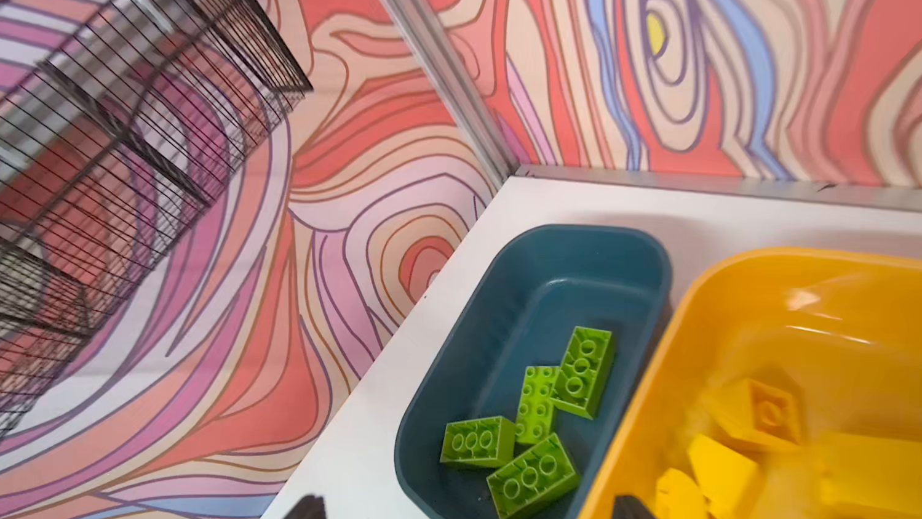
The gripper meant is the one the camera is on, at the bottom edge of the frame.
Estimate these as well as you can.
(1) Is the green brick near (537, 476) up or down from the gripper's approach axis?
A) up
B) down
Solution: B)
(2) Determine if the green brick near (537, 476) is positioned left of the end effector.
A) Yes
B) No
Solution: B)
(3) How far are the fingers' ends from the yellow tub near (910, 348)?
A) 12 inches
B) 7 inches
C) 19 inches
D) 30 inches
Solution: A)
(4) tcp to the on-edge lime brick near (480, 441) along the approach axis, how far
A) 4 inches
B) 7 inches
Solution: B)
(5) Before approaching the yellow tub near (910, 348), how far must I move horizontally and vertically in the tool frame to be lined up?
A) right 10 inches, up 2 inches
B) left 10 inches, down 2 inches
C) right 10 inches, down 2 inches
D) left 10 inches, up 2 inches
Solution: C)
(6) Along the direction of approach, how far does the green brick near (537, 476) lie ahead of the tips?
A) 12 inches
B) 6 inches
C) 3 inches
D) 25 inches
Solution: B)
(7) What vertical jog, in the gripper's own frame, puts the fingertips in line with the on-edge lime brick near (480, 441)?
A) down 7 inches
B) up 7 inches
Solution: A)
